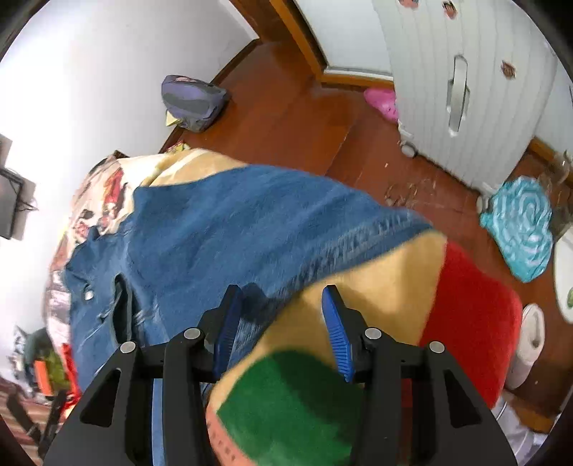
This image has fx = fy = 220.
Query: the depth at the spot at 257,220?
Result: roughly 16.8 cm
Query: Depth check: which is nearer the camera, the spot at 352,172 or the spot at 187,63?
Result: the spot at 352,172
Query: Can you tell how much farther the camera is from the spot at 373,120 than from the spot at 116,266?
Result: roughly 46.0 cm
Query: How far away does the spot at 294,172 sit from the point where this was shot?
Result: roughly 19.6 cm
